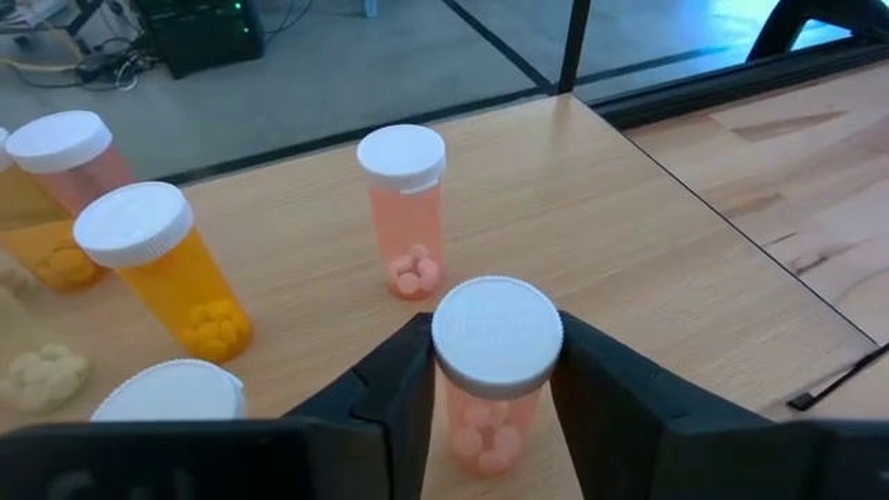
The Euclidean distance from the gripper fingertips to the pink medicine bottle located at 489,382 is 2.5 centimeters.
